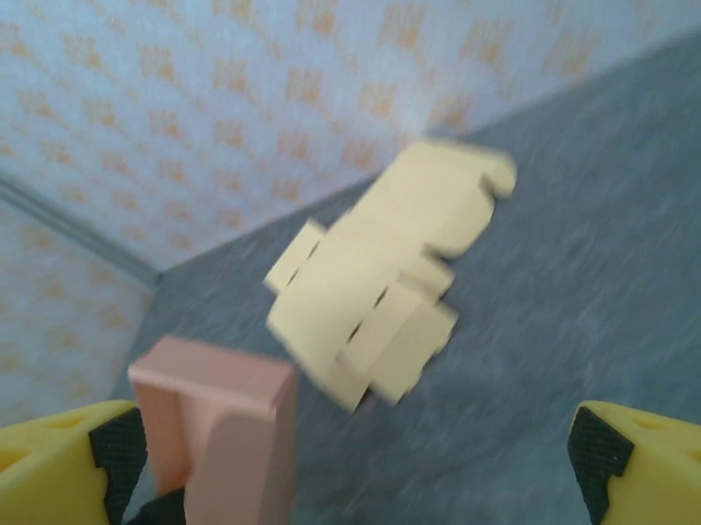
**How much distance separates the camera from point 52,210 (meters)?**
It's 0.789 meters away.

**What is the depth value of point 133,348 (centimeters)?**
It's 78.4 centimeters away.

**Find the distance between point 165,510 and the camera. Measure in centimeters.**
Looks like 31.7 centimeters.

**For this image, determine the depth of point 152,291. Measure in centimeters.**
I'd say 91.8 centimeters.

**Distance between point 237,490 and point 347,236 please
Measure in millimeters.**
Just about 346 millimeters.

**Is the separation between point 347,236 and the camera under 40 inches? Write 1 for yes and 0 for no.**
1

